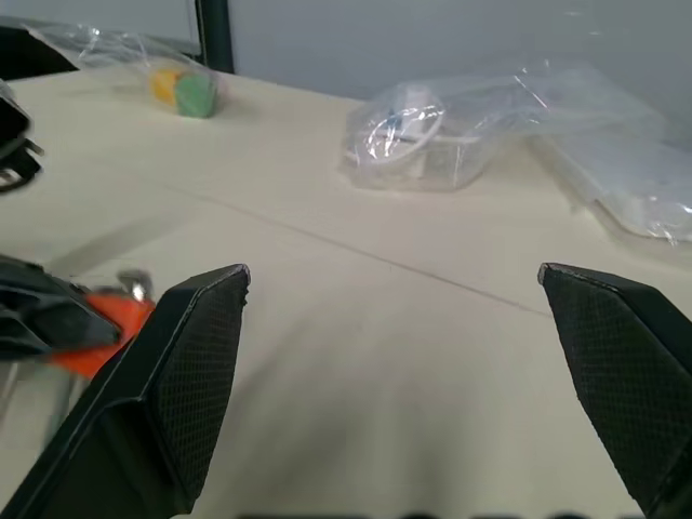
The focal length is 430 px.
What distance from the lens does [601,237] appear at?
35.9cm

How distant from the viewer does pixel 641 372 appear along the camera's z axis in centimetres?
6.7

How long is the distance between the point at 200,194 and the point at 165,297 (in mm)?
315

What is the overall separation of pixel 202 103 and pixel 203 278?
0.52m

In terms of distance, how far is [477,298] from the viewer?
0.27 m

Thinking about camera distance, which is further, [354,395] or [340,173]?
[340,173]

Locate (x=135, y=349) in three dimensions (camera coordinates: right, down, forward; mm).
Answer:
(-30, 14, 64)

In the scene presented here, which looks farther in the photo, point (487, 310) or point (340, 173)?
point (340, 173)

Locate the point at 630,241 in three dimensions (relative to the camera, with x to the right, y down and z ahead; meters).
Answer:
(0.244, -0.012, 0.355)

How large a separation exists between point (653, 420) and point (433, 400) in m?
0.14

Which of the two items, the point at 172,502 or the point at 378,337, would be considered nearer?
the point at 172,502

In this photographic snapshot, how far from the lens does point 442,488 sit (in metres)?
0.17

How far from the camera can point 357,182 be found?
41.4 cm

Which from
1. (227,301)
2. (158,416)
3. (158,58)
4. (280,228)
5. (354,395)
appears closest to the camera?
(158,416)

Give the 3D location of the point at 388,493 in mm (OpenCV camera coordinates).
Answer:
(19, 90, 162)

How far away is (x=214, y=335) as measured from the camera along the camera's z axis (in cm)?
7.8

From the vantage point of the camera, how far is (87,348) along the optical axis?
13.3 centimetres

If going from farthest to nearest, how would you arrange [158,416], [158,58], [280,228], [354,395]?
[158,58] > [280,228] > [354,395] > [158,416]

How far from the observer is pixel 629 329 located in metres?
0.07

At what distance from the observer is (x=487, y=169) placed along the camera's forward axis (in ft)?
1.50

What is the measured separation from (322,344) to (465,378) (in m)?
0.07

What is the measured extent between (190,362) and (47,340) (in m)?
0.09

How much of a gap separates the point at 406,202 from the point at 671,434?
1.095 ft
